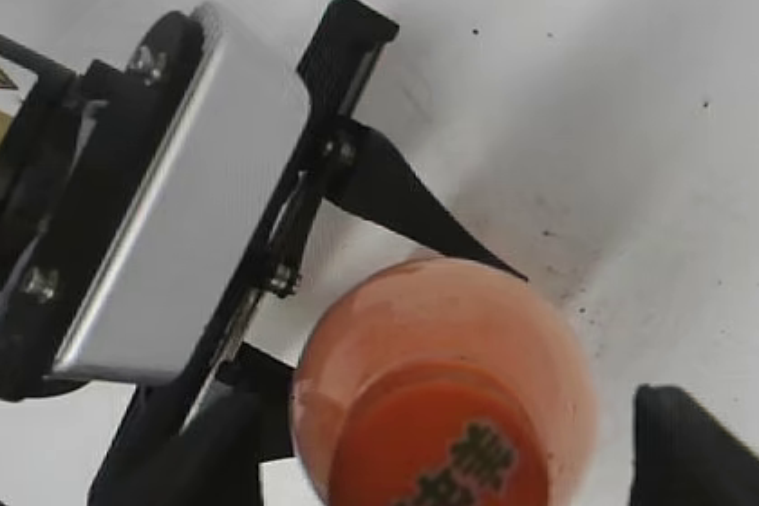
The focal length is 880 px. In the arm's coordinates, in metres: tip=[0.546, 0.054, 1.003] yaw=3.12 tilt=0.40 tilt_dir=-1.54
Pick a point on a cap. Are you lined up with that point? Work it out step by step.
Cap: pixel (440, 490)
Going straight down, the gripper lands at: (450, 459)
Gap right in the picture ≈ -0.002 m
Gap up in the picture ≈ -0.003 m
Picture right, in the arm's axes = (cos(yaw), sin(yaw)) = (cos(3.12), sin(3.12)) = (-1.000, 0.022)
Picture up, in the arm's axes = (-sin(yaw), cos(yaw)) = (-0.022, -1.000)
Move = gap right × picture right + gap up × picture up = -0.002 × (-1.000, 0.022) + (-0.003) × (-0.022, -1.000) = (0.002, 0.003) m
Goal = tip + move = (0.546, 0.054) + (0.002, 0.003) = (0.548, 0.057) m
Length of the move = √(0.002² + 0.003²) = 0.004 m
Lined up (within 0.02 m)? 0.004 < 0.02, so yes
